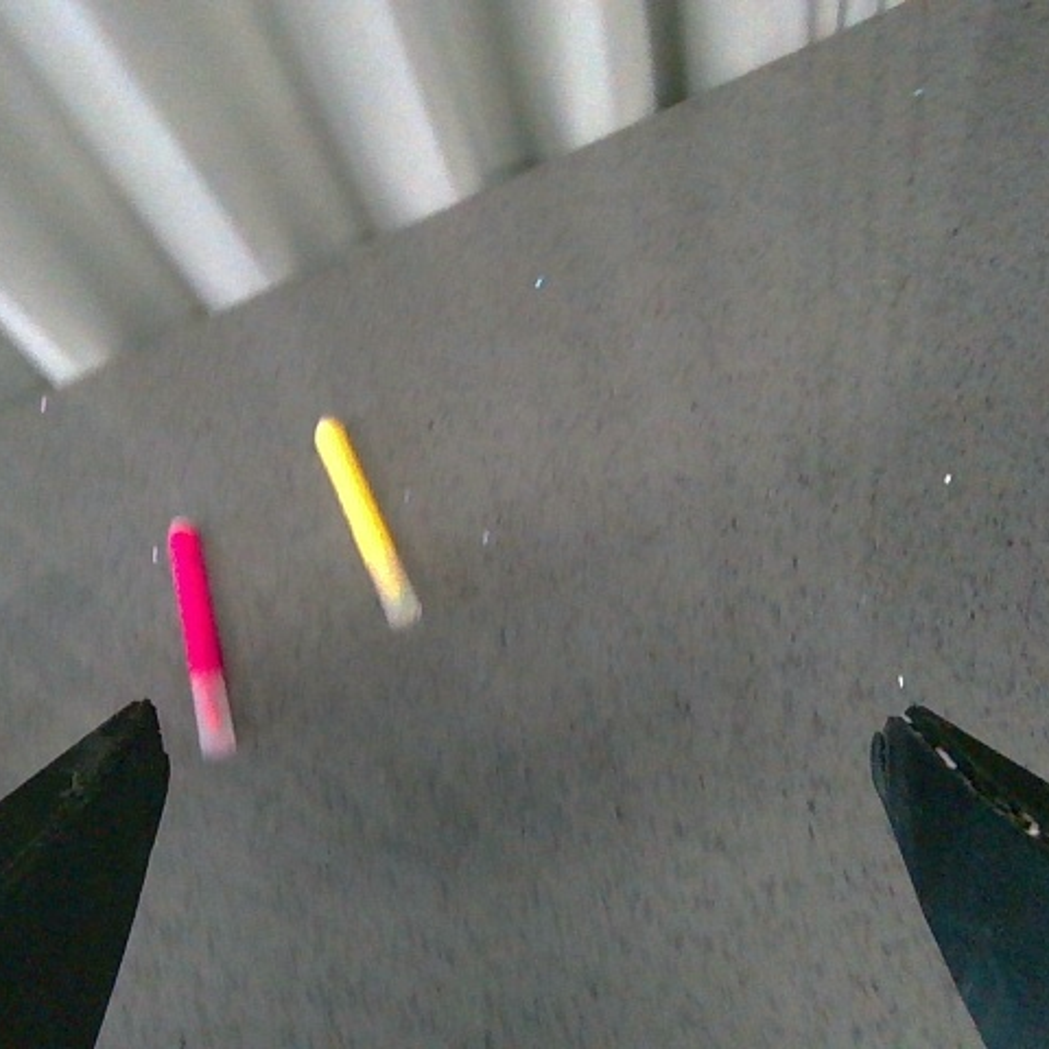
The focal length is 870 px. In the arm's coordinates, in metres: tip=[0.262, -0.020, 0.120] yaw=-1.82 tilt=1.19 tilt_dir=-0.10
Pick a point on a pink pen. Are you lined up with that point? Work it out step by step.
Pink pen: at (186, 556)
Spot straight below the gripper: (694, 1017)
Error right in the image: about -0.219 m
Error up in the image: about 0.216 m
Image right, in the arm's axes = (cos(yaw), sin(yaw)) = (cos(-1.82), sin(-1.82)) = (-0.247, -0.969)
Image up, in the arm's axes = (-sin(yaw), cos(yaw)) = (0.969, -0.247)
Move = error right * image right + error up * image up = -0.219 * (-0.247, -0.969) + 0.216 * (0.969, -0.247) = (0.263, 0.159) m
Goal = tip + move = (0.262, -0.020) + (0.263, 0.159) = (0.525, 0.139) m
Distance to move = sqrt(0.263^2 + 0.159^2) = 0.307 m
Lined up (within 0.02 m)? 0.307 >= 0.02, so no
